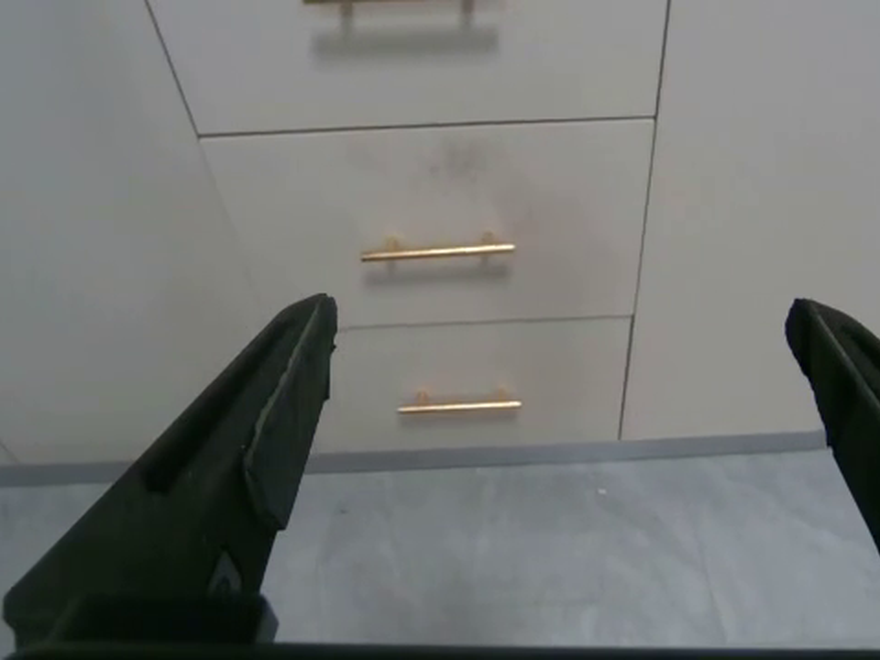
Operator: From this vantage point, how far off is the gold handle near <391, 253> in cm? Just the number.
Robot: 59.7
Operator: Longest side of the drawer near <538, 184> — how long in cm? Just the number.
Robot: 39.9
